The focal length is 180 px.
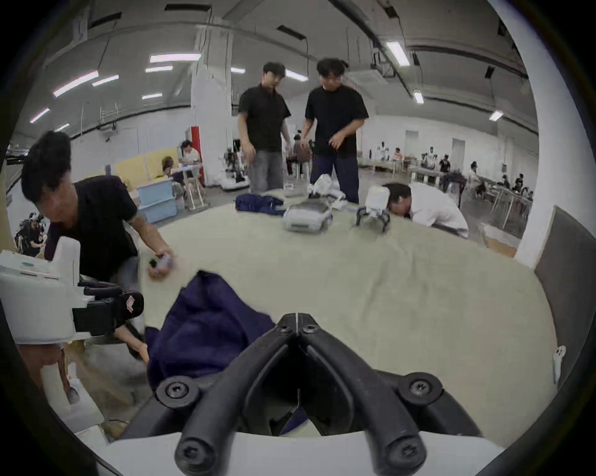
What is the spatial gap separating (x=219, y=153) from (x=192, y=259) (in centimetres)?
426.7

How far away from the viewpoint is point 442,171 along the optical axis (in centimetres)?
558.0

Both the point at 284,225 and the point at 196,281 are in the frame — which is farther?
the point at 284,225

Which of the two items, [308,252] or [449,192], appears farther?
[449,192]

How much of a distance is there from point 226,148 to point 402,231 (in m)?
4.515

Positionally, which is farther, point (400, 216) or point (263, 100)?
point (263, 100)

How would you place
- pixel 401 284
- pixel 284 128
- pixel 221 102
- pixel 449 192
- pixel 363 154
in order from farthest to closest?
pixel 363 154 > pixel 221 102 > pixel 449 192 > pixel 284 128 > pixel 401 284

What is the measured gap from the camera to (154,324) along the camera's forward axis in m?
0.309

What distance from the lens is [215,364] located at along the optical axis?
193mm

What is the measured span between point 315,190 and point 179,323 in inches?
38.13

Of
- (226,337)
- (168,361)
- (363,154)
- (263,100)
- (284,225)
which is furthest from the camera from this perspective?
(363,154)

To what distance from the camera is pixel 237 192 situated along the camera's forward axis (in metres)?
3.419

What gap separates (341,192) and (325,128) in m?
0.686

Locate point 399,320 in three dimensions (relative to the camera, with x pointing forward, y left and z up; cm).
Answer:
(32.6, -22.7, -18.5)

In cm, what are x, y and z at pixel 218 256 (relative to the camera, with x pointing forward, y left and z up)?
(58.0, 28.1, -6.3)

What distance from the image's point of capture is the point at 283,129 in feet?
4.845

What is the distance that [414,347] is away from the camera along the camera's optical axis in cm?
26.0

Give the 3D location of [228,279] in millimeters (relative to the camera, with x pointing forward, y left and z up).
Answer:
(474, 201, -118)

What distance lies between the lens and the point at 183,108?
4.778 meters

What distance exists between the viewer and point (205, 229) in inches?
30.98

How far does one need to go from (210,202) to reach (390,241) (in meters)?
3.108

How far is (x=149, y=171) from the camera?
3.458 metres

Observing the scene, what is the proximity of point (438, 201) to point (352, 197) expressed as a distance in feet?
2.480
